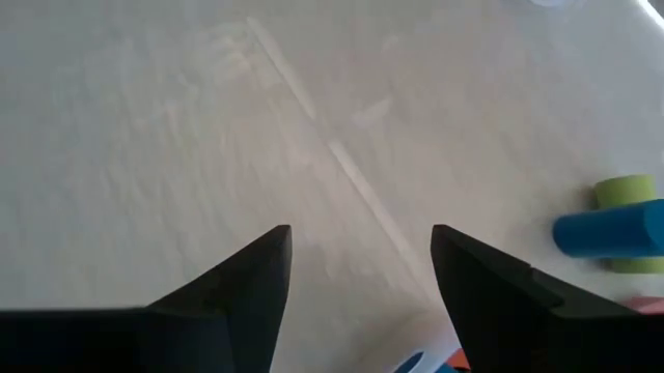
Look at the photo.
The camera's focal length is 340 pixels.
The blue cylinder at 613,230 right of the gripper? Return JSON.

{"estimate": true}

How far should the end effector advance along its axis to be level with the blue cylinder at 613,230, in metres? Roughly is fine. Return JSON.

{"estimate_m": 0.07}

